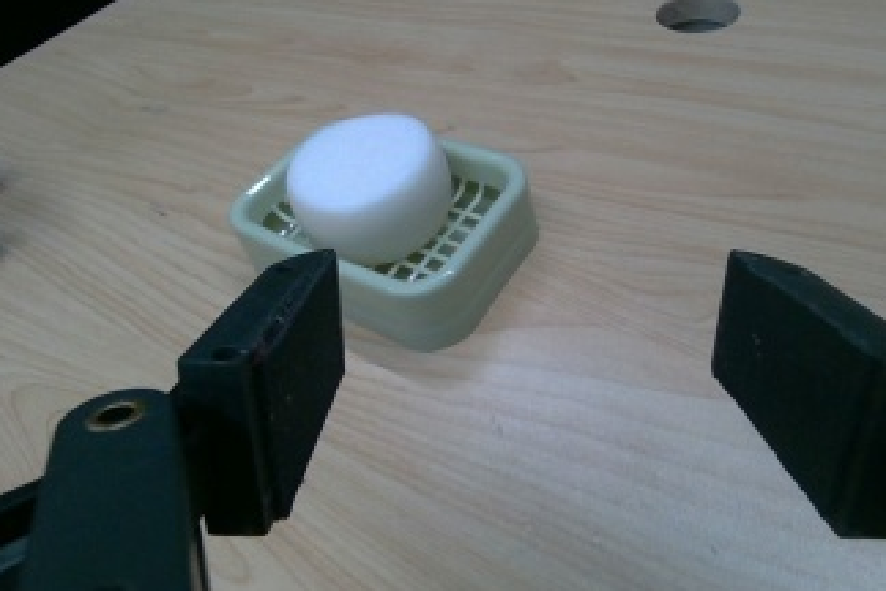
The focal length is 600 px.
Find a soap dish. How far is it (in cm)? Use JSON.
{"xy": [419, 299], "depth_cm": 21.3}
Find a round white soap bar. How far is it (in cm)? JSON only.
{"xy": [370, 181], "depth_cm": 22.8}
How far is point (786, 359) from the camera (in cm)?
8.3
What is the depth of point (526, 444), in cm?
20.0
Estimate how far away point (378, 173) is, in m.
0.230
